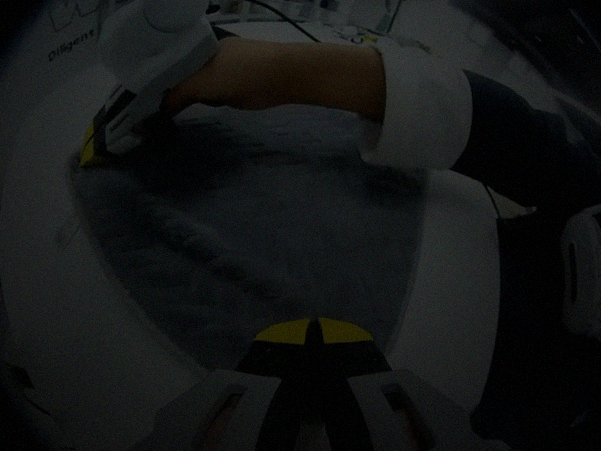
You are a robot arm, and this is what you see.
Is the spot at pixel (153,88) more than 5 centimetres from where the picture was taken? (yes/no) yes
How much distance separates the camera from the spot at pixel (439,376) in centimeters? 11.4
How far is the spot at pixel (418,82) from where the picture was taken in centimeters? 12.7
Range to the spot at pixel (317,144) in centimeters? 21.6
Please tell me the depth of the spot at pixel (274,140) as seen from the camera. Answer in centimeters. 20.4
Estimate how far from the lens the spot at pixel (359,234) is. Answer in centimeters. 17.1
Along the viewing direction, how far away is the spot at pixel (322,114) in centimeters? 25.3
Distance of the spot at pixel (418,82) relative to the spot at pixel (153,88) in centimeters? 20.1
